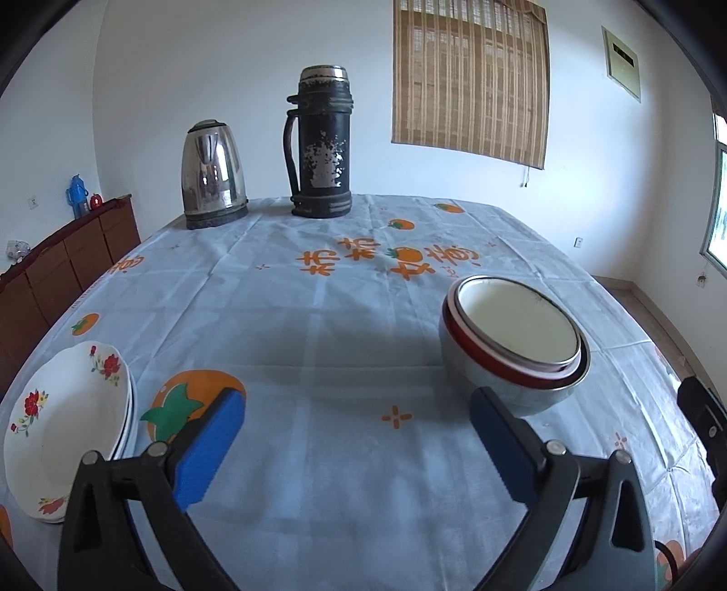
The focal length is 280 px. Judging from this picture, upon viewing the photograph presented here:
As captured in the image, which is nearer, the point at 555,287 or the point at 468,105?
the point at 555,287

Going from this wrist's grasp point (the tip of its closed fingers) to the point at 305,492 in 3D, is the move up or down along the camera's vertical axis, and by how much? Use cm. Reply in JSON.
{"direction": "down", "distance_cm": 7.6}

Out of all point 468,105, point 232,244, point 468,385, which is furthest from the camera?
point 468,105

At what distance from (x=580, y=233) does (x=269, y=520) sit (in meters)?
2.777

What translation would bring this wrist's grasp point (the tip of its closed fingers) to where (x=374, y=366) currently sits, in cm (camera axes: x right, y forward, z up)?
(1.6, 10.1, -1.2)

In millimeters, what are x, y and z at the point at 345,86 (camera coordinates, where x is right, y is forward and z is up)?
(-20, 419, 445)

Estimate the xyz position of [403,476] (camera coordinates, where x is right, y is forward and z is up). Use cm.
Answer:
(3.0, 15.2, -10.5)

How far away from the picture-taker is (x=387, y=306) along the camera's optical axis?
30.2 centimetres

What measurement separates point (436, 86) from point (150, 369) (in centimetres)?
202.1

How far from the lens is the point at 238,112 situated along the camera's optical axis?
4.559ft

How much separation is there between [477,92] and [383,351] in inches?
78.97

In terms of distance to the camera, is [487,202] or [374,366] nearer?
[374,366]

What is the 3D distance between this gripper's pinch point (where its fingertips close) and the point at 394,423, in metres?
0.077

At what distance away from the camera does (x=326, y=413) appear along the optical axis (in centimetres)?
19.3

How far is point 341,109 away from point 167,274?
436 millimetres

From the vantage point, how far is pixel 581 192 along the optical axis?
5.236 ft

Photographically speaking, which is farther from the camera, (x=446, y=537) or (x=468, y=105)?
(x=468, y=105)

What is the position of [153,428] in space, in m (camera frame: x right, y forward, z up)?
(-0.160, 0.163, -0.093)

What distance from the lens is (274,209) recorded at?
62.3 cm

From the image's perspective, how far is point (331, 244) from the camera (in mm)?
435

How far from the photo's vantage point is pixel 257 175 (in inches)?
65.76

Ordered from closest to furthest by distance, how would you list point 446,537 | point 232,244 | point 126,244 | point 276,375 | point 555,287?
point 446,537 < point 276,375 < point 555,287 < point 232,244 < point 126,244

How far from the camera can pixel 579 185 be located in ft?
5.124

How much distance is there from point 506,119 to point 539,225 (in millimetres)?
883

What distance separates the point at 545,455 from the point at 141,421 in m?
0.260

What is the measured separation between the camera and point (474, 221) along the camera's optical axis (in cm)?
59.3

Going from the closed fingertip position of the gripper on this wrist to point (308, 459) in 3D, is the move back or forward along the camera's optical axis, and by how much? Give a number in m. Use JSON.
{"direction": "forward", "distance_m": 0.031}
